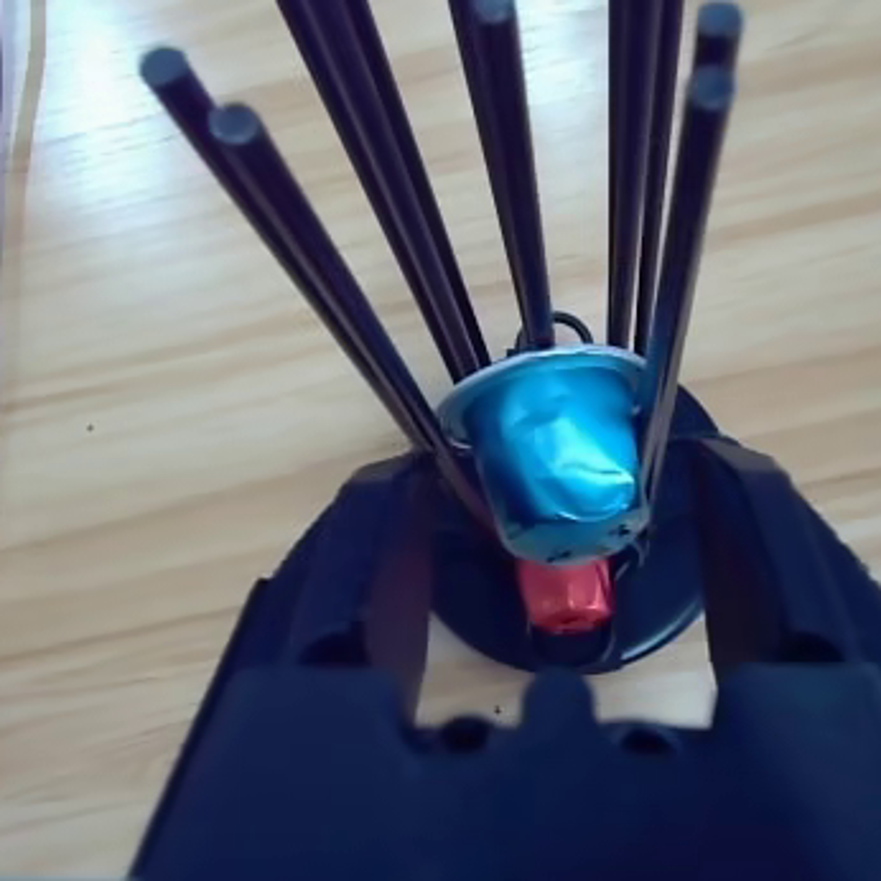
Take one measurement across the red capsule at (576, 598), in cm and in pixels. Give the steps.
Actual size ≈ 2.5 cm
Opposite edges: (520, 598), (612, 598)
Apparent size = 612 - 520 = 92 px
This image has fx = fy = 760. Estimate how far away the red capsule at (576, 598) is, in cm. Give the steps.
Depth = focal length · actual size / apparent size = 760 · 2.5 / 92 = 20.7 cm
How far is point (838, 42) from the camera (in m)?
0.298
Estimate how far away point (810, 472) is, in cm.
25.2
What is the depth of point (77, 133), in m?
0.306
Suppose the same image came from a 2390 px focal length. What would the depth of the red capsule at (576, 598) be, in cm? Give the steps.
Depth = focal length · actual size / apparent size = 2390 · 2.5 / 92 = 64.9 cm
